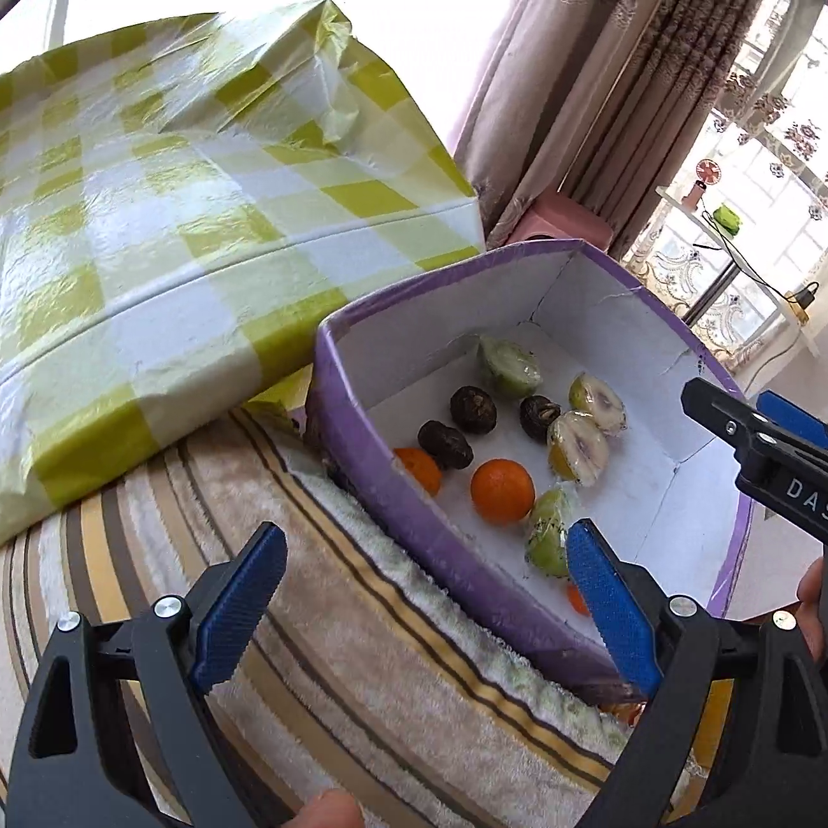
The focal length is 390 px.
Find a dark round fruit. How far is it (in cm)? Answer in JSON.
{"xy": [473, 409], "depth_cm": 29.6}
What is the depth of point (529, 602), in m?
0.12
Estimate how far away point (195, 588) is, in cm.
7.4
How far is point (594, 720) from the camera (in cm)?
12.0
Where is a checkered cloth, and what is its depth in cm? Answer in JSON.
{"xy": [147, 214], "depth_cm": 18.9}
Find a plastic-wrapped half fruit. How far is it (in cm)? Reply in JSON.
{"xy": [579, 449], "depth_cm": 29.7}
